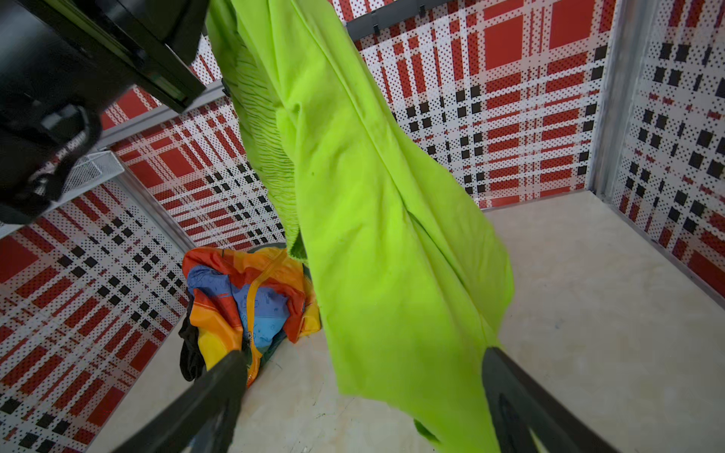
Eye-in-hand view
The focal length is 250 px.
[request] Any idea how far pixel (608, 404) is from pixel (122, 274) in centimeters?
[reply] 103.7 centimetres
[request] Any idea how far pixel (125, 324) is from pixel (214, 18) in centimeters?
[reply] 83.9 centimetres
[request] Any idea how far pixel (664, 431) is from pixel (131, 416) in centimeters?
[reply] 88.3 centimetres
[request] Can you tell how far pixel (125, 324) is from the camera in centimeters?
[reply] 67.3 centimetres
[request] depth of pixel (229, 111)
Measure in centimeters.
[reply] 61.1 centimetres
